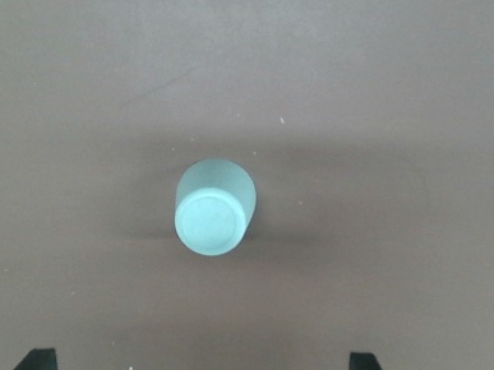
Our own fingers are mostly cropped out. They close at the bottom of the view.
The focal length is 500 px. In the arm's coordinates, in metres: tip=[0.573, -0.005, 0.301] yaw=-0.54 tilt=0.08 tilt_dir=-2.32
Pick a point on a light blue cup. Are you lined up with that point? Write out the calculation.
Light blue cup: pixel (216, 198)
Spot straight below the gripper: (228, 203)
Gap right in the image ≈ -0.010 m
Gap up in the image ≈ 0.005 m
Image right, in the arm's axes = (cos(yaw), sin(yaw)) = (cos(-0.54), sin(-0.54)) = (0.858, -0.514)
Image up, in the arm's axes = (-sin(yaw), cos(yaw)) = (0.514, 0.858)
Move = gap right * image right + gap up * image up = -0.010 * (0.858, -0.514) + 0.005 * (0.514, 0.858) = (-0.006, 0.009) m
Goal = tip + move = (0.573, -0.005) + (-0.006, 0.009) = (0.567, 0.004) m
Length of the move = sqrt((-0.006)^2 + 0.009^2) = 0.011 m
Lined up (within 0.02 m)? 0.011 < 0.02, so yes
